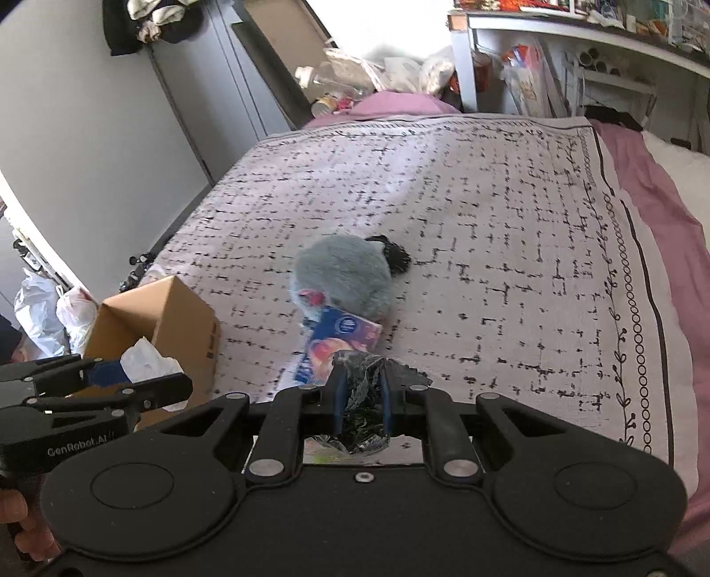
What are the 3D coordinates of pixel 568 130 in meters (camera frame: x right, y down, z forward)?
(0.386, -0.306, 0.484)

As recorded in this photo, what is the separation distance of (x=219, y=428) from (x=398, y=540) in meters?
0.049

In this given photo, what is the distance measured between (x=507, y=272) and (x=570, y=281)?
71mm

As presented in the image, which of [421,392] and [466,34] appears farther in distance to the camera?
[466,34]

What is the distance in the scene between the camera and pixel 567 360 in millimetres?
254

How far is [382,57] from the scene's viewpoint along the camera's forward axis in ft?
3.155

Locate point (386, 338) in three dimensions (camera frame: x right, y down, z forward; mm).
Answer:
(21, 44, 312)

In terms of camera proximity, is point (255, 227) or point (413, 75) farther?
point (413, 75)

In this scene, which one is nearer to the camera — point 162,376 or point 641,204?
point 162,376

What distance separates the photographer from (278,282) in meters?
0.413

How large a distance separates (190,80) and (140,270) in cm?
92.8

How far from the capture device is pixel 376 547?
0.038m

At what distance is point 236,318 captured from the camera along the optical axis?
1.300 feet

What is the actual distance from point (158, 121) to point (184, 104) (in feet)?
0.516

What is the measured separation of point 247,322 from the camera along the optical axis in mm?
384

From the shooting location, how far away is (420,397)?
3.68 inches

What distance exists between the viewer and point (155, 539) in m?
0.032

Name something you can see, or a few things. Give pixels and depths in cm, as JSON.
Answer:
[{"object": "dark crinkly packet", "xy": [362, 400], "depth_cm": 11.9}]
